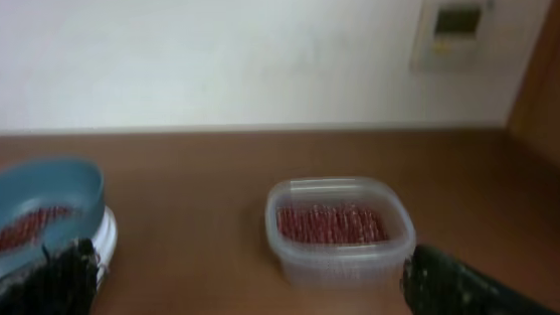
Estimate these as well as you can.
How far is the fingertip position from the bowl seen at (44, 183)? Use centimetres. Format: JSON
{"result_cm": 44.8}
